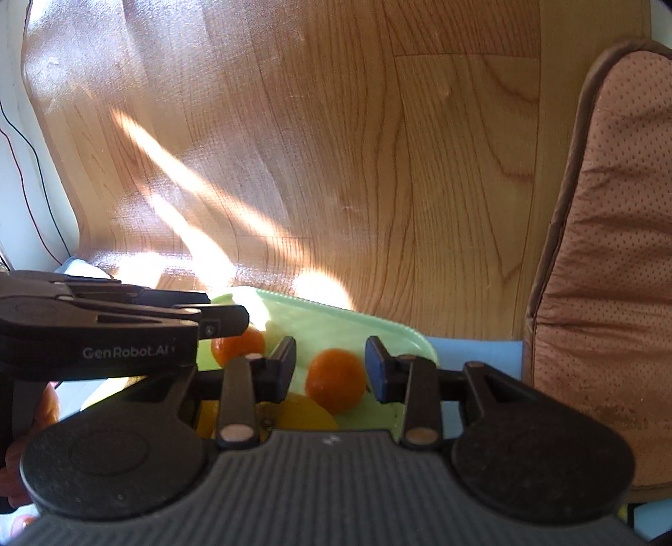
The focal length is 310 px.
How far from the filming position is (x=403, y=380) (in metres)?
0.094

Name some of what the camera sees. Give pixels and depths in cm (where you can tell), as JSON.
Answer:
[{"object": "brown cushion", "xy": [609, 252]}, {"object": "yellow fruit", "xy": [302, 414], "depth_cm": 12.9}]

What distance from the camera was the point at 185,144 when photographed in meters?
0.254

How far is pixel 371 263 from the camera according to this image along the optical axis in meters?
0.270

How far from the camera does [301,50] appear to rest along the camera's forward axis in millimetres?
164

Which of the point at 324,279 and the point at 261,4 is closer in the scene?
the point at 261,4

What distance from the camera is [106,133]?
0.956 feet

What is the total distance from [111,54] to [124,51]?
0.093 ft

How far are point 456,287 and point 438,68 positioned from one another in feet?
0.559

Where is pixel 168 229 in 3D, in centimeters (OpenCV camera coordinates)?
(-19.9, -4.9, 35.2)

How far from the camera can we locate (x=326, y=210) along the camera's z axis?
0.254 meters

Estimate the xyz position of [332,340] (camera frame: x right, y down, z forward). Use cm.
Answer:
(0.2, 4.5, 19.4)

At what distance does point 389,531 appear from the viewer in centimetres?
3.3

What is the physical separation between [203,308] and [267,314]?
81 mm

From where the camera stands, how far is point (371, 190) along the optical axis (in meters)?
0.228

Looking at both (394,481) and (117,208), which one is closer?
(394,481)

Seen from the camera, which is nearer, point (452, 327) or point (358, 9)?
point (358, 9)

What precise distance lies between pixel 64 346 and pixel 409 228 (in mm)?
229
